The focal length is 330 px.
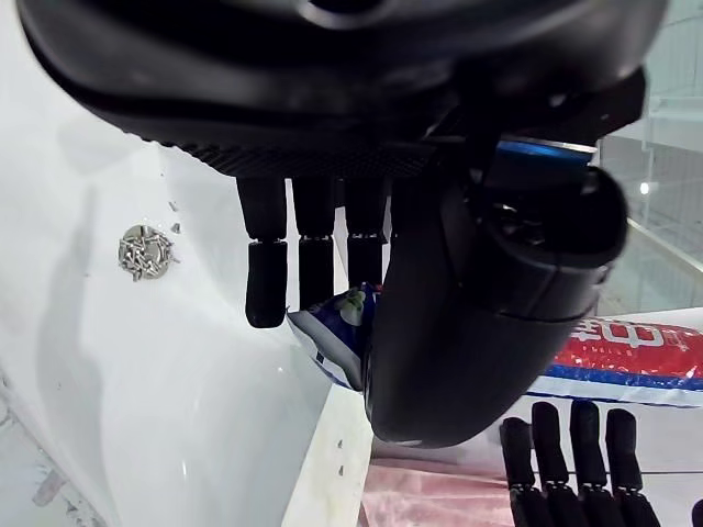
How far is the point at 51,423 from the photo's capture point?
0.239 metres

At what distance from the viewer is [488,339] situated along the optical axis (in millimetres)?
56

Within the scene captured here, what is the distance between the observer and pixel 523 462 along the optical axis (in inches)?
8.09

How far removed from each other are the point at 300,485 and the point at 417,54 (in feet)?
1.328

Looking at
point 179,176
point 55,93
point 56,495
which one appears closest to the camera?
point 56,495

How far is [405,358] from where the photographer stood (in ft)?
0.228

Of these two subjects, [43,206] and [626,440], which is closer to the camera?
[626,440]

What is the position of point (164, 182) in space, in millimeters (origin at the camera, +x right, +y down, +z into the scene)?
(-233, -108, 383)

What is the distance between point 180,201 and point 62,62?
394 millimetres

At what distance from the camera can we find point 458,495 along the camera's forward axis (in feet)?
1.981

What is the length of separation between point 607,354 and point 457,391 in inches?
3.55

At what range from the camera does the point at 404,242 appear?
0.211 feet

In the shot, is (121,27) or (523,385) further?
(523,385)

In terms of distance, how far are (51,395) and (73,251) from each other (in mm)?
124

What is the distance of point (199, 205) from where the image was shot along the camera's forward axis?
39.6cm

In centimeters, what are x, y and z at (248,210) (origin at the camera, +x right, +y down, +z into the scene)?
(-4.5, -2.5, 12.7)

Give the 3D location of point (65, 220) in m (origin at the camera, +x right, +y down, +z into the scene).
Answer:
(-0.270, -0.050, 0.296)

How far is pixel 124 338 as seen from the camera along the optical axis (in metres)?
0.333

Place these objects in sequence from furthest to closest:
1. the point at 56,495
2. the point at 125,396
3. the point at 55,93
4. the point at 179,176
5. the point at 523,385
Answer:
the point at 179,176, the point at 125,396, the point at 55,93, the point at 56,495, the point at 523,385

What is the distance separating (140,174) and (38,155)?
3.80 inches

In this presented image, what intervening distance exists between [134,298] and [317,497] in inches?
11.83

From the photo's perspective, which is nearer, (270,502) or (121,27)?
(121,27)

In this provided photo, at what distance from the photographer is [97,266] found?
318mm
